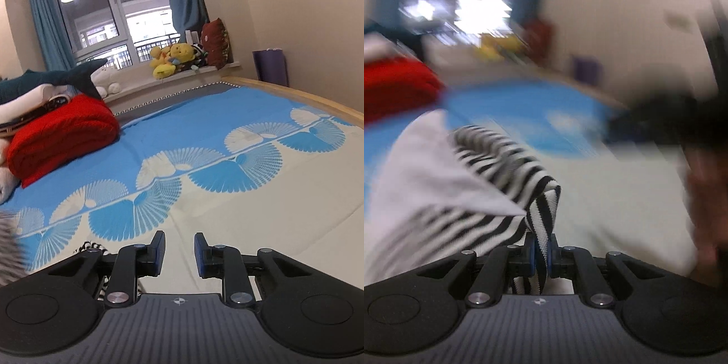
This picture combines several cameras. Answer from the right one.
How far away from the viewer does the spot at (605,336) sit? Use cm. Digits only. 4.2
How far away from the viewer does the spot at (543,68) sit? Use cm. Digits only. 152.4
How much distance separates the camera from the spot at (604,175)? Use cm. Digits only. 48.5
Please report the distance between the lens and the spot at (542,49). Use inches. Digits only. 55.3
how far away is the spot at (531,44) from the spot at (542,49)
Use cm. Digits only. 12.5
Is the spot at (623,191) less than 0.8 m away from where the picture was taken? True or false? True
